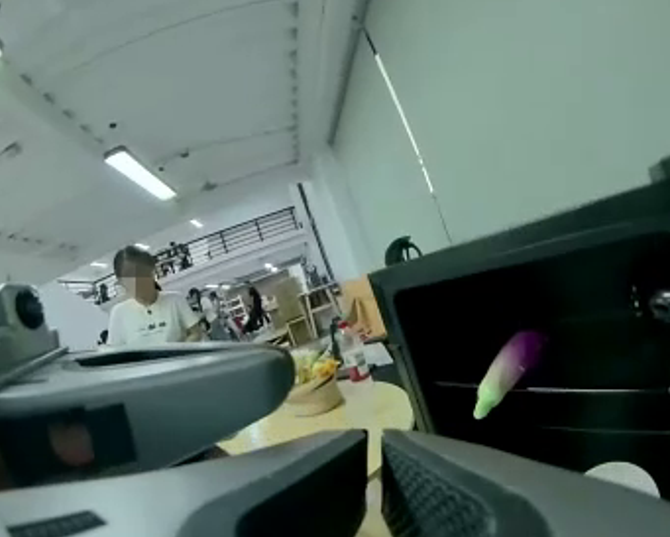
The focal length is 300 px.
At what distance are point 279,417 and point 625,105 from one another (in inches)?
52.24

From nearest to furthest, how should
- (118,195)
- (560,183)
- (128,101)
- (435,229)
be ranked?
1. (560,183)
2. (435,229)
3. (128,101)
4. (118,195)

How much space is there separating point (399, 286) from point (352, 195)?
3.069 m

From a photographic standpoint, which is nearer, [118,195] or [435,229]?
[435,229]

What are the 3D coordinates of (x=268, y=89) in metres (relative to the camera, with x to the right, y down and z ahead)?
(-0.658, -1.686, 2.595)

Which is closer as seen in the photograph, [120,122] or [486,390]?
[486,390]

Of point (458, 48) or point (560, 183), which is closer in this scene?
point (560, 183)

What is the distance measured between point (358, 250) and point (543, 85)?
2748mm

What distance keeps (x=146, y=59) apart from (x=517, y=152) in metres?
2.372

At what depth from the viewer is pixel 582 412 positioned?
37.8 cm

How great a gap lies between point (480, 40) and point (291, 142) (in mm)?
3191

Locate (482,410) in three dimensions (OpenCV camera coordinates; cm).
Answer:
(14.9, 14.6, 26.0)

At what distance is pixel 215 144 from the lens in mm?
3136

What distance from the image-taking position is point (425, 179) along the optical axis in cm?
164.1

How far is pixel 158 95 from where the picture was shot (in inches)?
82.09

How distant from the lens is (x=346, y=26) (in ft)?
5.631

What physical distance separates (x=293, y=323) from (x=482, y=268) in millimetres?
4498

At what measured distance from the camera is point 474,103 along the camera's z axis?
1.038 metres

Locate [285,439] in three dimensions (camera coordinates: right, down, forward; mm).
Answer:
(-141, 454, 722)

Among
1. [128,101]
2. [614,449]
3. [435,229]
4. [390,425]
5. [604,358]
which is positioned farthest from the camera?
[128,101]

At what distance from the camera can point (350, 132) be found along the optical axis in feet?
8.690

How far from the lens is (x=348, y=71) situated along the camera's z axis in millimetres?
2194

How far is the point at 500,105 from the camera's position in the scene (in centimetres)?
91.1
